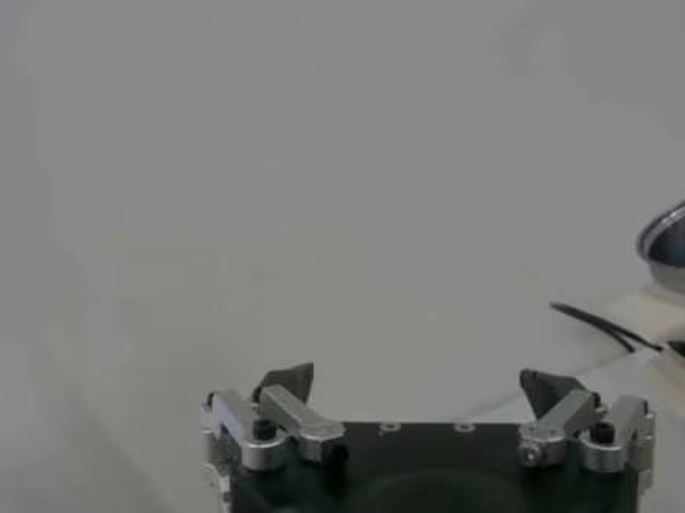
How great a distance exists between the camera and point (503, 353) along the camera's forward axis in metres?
0.68

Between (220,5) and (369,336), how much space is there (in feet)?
1.45

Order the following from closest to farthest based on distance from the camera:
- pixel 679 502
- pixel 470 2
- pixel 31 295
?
pixel 679 502, pixel 470 2, pixel 31 295

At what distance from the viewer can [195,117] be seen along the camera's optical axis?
0.64m

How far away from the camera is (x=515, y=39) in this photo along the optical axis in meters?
0.61

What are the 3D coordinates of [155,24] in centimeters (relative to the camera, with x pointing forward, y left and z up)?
(62.0, 21.8, 27.3)

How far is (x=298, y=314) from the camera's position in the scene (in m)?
0.67

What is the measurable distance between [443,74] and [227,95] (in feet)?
0.86

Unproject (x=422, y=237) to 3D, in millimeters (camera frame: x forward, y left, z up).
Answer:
(652, -103, 24)

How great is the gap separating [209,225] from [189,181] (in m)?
0.06

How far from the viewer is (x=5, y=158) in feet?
2.13

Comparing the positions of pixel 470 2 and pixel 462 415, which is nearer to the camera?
pixel 470 2

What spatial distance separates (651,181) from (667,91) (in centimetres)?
11.4

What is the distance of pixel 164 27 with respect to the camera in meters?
0.62

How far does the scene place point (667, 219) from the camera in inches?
17.10

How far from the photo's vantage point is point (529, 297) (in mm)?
666

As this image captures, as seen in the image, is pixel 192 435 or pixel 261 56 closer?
pixel 261 56

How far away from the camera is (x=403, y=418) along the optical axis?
0.70m

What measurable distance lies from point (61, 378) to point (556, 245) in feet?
2.18

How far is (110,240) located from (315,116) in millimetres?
298

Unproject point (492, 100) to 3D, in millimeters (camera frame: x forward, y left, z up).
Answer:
(619, -186, 193)

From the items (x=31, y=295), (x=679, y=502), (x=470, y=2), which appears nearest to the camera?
(x=679, y=502)

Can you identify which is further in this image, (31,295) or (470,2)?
(31,295)
